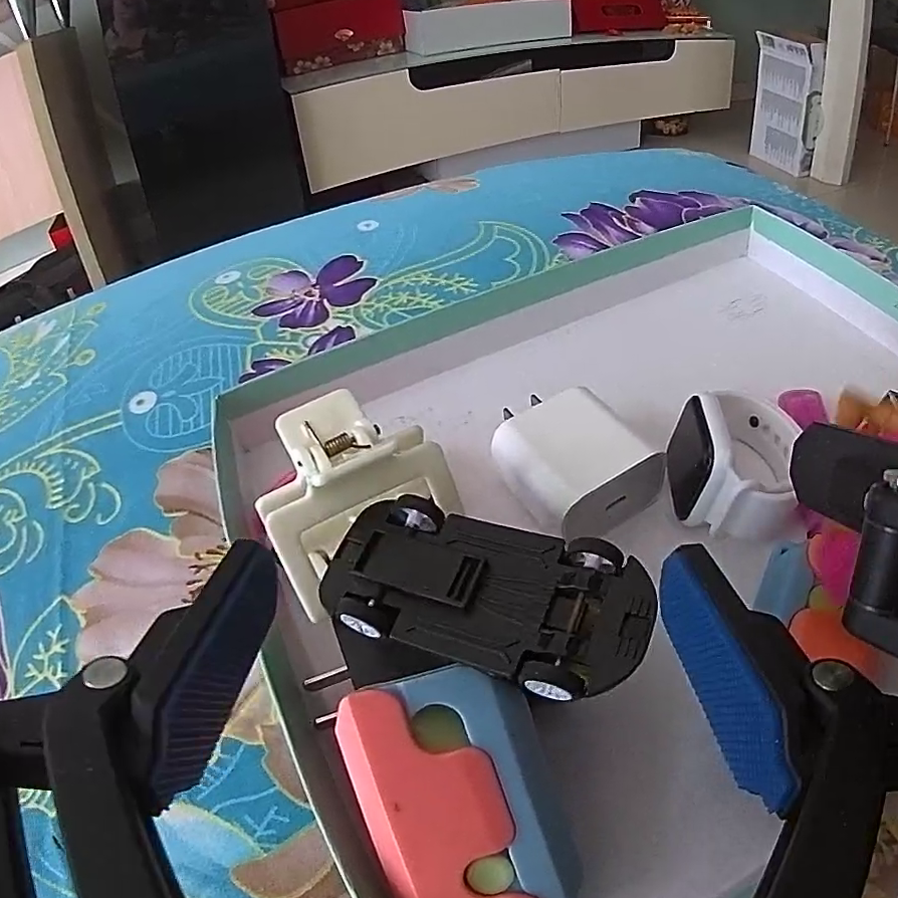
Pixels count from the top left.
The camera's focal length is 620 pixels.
<question>Using depth, how far is the white charger at <574, 458> from the coral-and-blue block at <453, 810>?
A. 0.111 meters
B. 0.062 meters</question>
<answer>A.</answer>
<question>How far should the jaws open to grab the white charger at <574, 458>?
A. 0.052 meters
B. 0.034 meters</question>
<answer>A.</answer>
<question>Tell me which of the black toy car at <488, 604> and the cream clip at <353, 478> is more distant from the lens.
A. the cream clip
B. the black toy car</question>
<answer>A.</answer>
<question>Next: the coral-and-blue block at <453, 810> or the white smartwatch at <724, 468>, which is closer to the camera?
A. the coral-and-blue block
B. the white smartwatch</question>
<answer>A.</answer>
